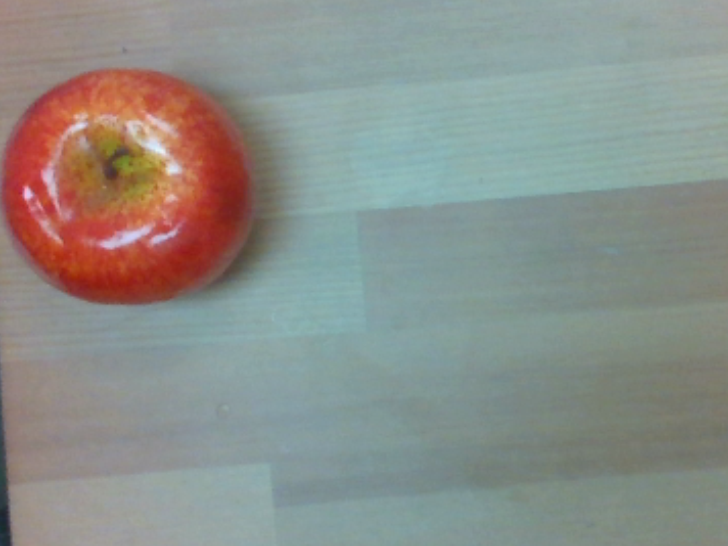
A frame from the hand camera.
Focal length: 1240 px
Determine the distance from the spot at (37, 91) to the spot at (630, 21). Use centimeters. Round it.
21 cm
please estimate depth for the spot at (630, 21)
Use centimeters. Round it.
43 cm
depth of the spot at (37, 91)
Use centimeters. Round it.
46 cm
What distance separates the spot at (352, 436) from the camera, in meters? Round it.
0.44 m
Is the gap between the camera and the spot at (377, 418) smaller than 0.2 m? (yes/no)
no
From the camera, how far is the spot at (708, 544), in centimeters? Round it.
43 cm
